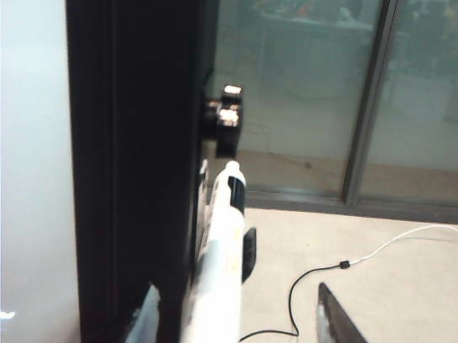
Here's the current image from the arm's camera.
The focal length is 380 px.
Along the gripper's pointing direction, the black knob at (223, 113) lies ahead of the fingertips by 1.2 in.
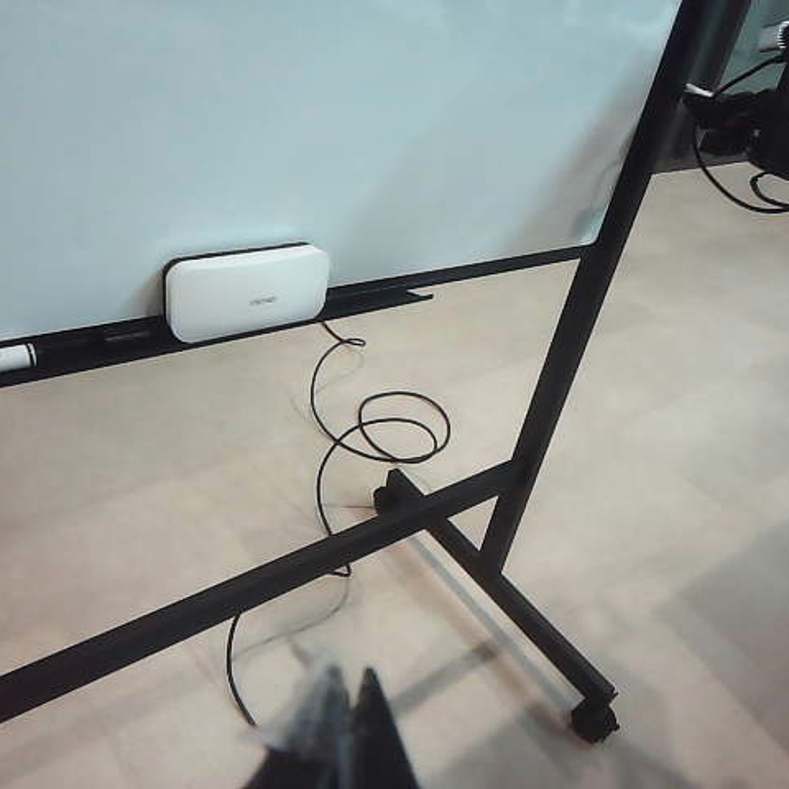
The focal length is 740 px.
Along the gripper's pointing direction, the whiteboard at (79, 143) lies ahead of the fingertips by 15.9 in.
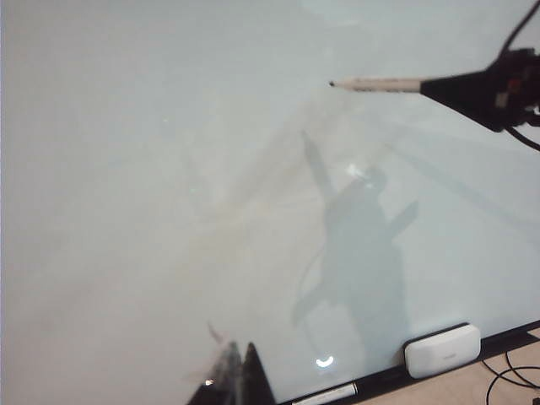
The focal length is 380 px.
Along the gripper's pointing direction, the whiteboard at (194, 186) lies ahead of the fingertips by 14.6 in.
